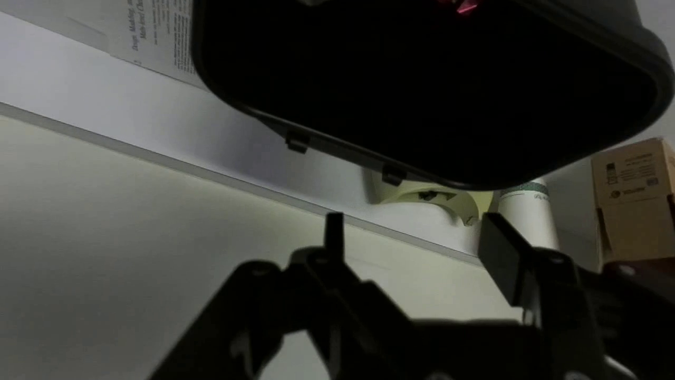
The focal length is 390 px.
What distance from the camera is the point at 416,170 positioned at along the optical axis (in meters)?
0.23

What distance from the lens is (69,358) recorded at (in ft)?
1.18

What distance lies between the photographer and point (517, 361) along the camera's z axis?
84 mm

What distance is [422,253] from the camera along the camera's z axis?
586 mm

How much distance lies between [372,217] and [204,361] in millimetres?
455

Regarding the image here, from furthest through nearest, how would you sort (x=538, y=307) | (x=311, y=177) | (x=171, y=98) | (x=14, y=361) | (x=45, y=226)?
(x=311, y=177) > (x=171, y=98) > (x=45, y=226) > (x=14, y=361) > (x=538, y=307)

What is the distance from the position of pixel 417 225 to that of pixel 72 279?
41.7cm

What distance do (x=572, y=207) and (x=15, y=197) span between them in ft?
2.10

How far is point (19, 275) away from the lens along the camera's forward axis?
1.193 ft

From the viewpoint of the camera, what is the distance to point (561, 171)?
0.52 metres

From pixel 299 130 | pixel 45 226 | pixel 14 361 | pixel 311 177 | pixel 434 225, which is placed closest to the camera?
pixel 299 130

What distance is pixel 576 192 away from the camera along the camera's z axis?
0.51 meters

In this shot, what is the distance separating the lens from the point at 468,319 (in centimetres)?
58.6

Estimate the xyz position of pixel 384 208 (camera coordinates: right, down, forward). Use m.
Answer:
(0.063, 0.023, 0.544)

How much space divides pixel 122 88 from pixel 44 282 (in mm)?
212

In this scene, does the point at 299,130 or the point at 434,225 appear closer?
the point at 299,130

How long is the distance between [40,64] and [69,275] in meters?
0.22

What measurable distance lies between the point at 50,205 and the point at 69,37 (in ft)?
0.59

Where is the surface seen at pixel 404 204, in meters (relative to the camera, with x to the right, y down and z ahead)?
(0.093, 0.018, 0.560)

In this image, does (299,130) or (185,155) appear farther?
(185,155)

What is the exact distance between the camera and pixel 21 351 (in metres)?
0.35

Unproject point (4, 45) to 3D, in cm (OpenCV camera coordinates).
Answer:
(-33.8, -14.8, 39.1)

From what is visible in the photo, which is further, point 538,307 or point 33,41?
point 33,41
